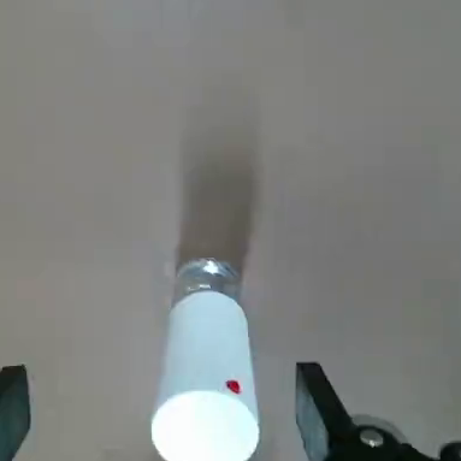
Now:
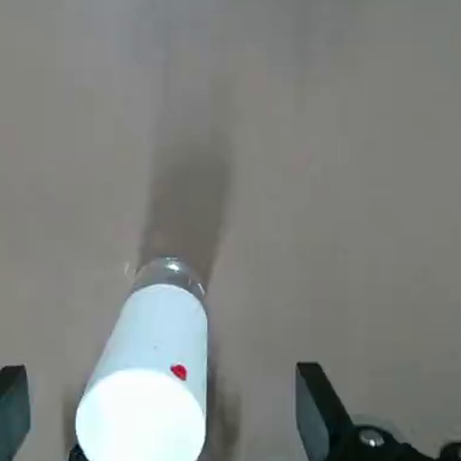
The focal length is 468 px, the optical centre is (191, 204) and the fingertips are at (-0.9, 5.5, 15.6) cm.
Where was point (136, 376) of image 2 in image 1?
[196, 397]
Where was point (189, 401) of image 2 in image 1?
[244, 412]
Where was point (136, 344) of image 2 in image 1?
[192, 365]
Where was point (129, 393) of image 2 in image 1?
[192, 410]
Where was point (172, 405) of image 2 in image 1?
[229, 416]
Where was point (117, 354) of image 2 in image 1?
[176, 376]
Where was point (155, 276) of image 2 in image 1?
[196, 281]
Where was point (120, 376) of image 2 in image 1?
[184, 397]
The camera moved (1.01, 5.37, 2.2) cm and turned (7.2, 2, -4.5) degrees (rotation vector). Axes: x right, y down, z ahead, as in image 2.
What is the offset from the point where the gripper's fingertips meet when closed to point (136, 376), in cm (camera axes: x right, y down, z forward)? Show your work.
Same point in image 1: (196, 397)
Lens distortion: small
Corrected for the turn = (196, 397) rotated by (-7.2, -2, 4.5) degrees = (161, 469)
Shift in y = 469 − 376 = 93 px
Pixels from centre = 469 − 204 = 265 px
Depth = (focal length × move down − pixels from centre × move ahead) ÷ shift = (468 × 5.37 − 265 × 2.2) ÷ 93 = (2513.16 − 583) ÷ 93 = 1930.16 ÷ 93 = 20.8 cm
Right of the camera = (x − centre x) × depth ÷ focal length = (136 − 191) × 20.8 ÷ 468 = -2.4 cm
Down from the camera = (y − centre y) × depth ÷ focal length = (376 − 204) × 20.8 ÷ 468 = 7.6 cm
Offset = (right, down, depth) − fingertips = (-2.4, 7.6, 20.8) − (-0.9, 5.5, 15.6) = (-1.5, 2.1, 5.2) cm
Would closing now pinch that exact spot? no
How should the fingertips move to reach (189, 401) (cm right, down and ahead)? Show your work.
Same point in image 1: (244, 412)
Lens distortion: small
Corrected for the turn = (244, 412) rotated by (-7.2, -2, 4.5) degrees = (211, 489)
Shift in y = 489 − 401 = 88 px
Pixels from centre = 489 − 204 = 285 px
Depth = (focal length × move down − pixels from centre × move ahead) ÷ shift = (468 × 5.37 − 285 × 2.2) ÷ 88 = (2513.16 − 627) ÷ 88 = 1886.16 ÷ 88 = 21.4 cm
Right of the camera = (x − centre x) × depth ÷ focal length = (189 − 191) × 21.4 ÷ 468 = -0.1 cm
Down from the camera = (y − centre y) × depth ÷ focal length = (401 − 204) × 21.4 ÷ 468 = 9.0 cm
Offset = (right, down, depth) − fingertips = (-0.1, 9.0, 21.4) − (-0.9, 5.5, 15.6) = (0.8, 3.5, 5.8) cm
Would closing now pinch that exact spot? no
